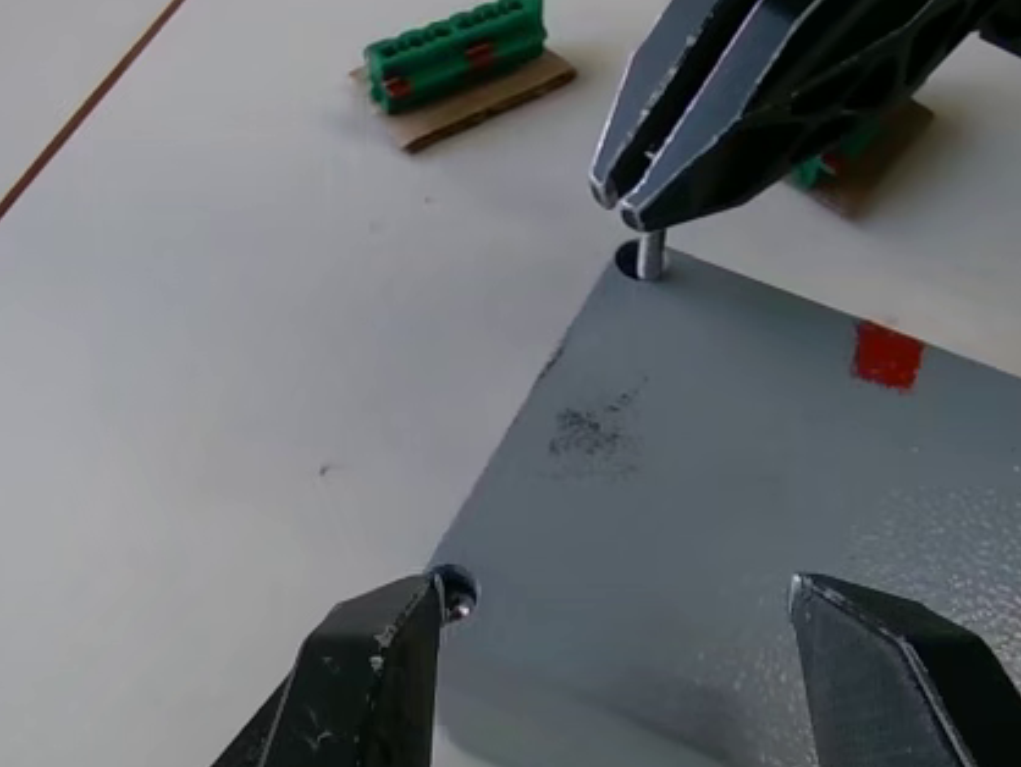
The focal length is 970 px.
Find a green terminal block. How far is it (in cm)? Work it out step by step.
Pixel: (416, 67)
Edge pixels: (369, 85), (540, 19)
Apparent size = √((540 - 369)² + (85 - 19)²) = 183 px
Physical size ≈ 4.6 cm
Depth = focal length × physical size / apparent size = 970 × 4.6 / 183 = 24.4 cm
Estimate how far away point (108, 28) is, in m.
0.252
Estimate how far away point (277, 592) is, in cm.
17.7
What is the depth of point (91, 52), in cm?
24.8
